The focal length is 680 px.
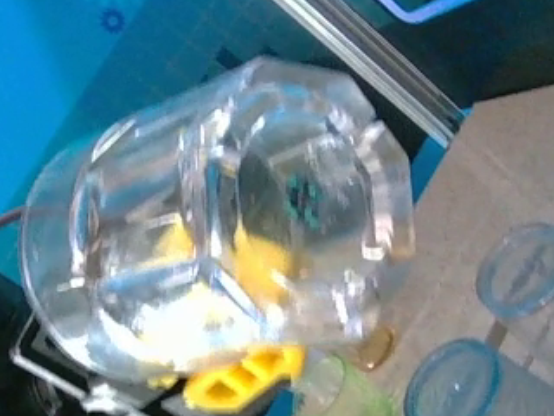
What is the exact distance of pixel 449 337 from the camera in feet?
2.20

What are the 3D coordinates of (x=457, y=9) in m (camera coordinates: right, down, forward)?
(0.197, -0.216, 0.786)

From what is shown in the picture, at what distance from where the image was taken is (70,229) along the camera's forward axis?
7.13 inches

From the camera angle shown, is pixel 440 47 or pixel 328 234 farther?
pixel 440 47

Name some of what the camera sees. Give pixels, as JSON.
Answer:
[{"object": "clear cup", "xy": [215, 217]}]

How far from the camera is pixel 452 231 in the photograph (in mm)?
776

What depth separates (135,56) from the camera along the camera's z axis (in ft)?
2.65

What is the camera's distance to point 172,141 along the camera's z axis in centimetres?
16.1

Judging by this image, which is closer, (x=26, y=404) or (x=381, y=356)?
(x=26, y=404)

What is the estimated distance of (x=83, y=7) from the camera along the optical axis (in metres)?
0.78

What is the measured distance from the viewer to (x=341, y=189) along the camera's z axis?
163mm

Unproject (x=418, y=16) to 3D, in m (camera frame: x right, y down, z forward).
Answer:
(0.163, -0.222, 0.831)

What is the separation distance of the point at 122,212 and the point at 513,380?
0.28 metres

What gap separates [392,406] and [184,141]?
1.870 feet

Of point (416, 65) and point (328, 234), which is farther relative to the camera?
point (416, 65)

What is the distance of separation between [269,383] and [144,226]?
0.262 ft

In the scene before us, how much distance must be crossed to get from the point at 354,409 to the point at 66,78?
1.576 feet

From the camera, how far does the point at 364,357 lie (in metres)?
0.74
